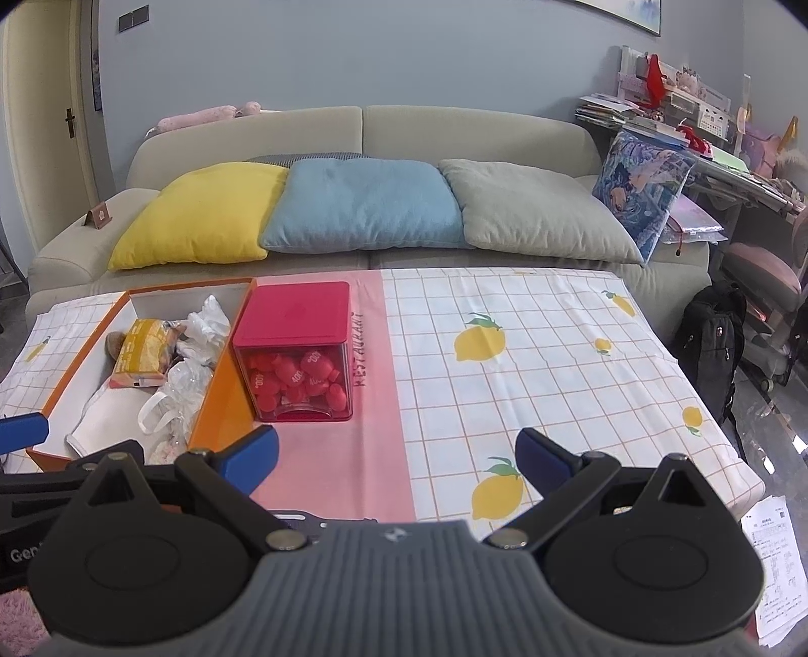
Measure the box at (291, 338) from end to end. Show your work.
Real span ≈ 16.1 cm
Opposite edges: (289, 284), (295, 421)
Span in pixels = √((295 − 289)² + (421 − 284)²) = 137 px
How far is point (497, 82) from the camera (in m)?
1.272
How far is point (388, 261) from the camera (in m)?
0.778
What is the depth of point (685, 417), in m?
0.422
